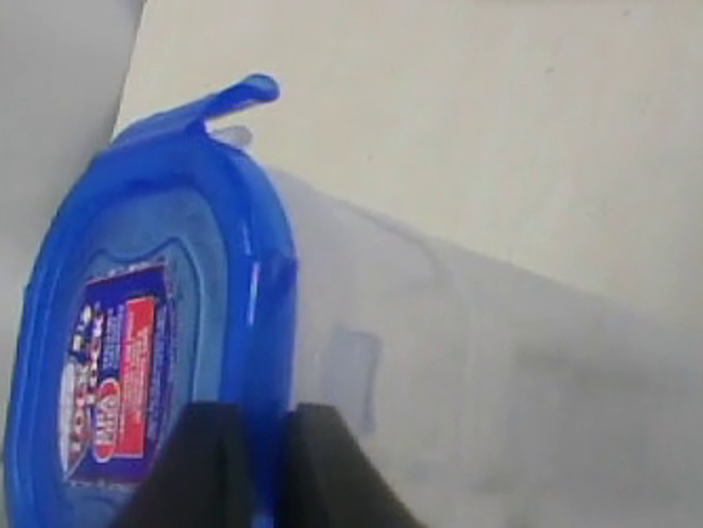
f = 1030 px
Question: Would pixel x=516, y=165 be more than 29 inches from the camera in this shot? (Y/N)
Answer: N

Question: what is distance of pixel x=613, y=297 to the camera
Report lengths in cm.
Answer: 30.9 centimeters

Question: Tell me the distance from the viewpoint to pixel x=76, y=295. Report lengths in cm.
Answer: 18.6 centimeters

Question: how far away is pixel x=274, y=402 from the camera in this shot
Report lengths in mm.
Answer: 135 millimeters

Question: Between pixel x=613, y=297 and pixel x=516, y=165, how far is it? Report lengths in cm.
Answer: 6.0 centimeters

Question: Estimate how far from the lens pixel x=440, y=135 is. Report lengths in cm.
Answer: 37.4 centimeters

